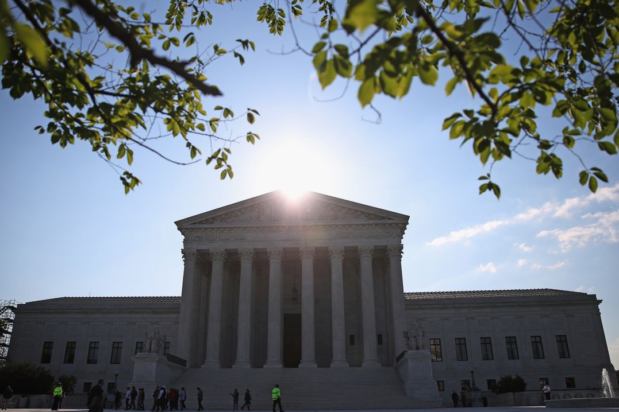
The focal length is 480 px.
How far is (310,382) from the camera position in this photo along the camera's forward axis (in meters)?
34.3

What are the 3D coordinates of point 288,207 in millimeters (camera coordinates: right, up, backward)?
(-1882, -132, -42918)

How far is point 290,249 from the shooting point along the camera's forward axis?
42761 mm

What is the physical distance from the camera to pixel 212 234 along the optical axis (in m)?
42.3

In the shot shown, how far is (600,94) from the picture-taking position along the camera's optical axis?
19.9ft

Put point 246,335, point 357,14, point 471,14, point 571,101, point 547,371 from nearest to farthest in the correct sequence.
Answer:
point 357,14 < point 571,101 < point 471,14 < point 246,335 < point 547,371

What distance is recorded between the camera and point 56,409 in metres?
29.2

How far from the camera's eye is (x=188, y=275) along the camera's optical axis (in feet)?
135

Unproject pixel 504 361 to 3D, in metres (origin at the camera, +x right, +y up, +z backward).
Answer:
(19.52, -15.60, -47.79)

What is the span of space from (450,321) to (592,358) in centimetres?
1387

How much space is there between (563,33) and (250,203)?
3676 centimetres

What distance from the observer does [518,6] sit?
19.3 ft

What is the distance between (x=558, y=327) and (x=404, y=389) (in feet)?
83.3

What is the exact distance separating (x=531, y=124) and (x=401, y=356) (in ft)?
100

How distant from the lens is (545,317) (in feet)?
162

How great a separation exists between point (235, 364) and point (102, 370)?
19658 millimetres

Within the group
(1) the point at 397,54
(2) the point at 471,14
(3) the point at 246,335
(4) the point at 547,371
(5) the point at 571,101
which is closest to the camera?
(1) the point at 397,54

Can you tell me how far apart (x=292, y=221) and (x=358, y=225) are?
581cm

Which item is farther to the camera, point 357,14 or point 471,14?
point 471,14

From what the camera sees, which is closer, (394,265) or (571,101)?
(571,101)

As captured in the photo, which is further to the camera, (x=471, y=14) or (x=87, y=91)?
(x=471, y=14)

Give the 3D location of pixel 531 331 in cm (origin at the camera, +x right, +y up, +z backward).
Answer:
(2267, -1290, -4892)

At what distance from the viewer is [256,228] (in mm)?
42039
